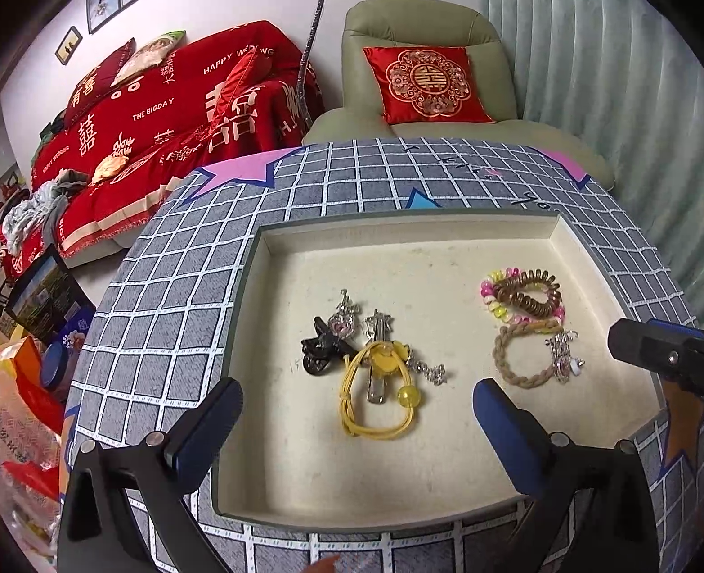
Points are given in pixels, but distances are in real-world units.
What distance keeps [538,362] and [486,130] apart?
88.3cm

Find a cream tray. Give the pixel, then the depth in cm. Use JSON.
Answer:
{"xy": [400, 506], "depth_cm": 11.2}

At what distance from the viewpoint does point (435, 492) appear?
114 mm

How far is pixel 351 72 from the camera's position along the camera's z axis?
892mm

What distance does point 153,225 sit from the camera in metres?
0.316

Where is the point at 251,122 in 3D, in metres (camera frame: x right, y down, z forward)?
(-0.304, -0.498, 0.694)

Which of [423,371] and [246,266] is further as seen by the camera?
[246,266]

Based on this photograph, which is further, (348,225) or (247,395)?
(348,225)

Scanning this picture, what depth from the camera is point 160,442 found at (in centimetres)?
5.9

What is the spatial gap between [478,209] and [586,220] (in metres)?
0.209

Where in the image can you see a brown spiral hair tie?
(528, 294)

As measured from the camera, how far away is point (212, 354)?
0.184m

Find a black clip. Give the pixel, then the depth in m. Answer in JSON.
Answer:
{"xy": [321, 350], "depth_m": 0.161}

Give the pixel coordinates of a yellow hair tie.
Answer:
(377, 397)

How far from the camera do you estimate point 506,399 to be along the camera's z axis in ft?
0.276

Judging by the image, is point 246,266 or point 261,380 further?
point 246,266

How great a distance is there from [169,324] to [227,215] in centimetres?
15.5

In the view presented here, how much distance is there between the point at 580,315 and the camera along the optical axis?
0.573ft

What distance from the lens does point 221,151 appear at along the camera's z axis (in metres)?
0.737

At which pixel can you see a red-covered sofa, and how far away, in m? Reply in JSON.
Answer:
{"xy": [166, 123], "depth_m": 1.055}

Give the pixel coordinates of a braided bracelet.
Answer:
(519, 357)

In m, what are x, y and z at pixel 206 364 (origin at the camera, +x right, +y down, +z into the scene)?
(-0.107, 0.056, 0.178)

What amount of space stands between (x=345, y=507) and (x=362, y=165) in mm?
370
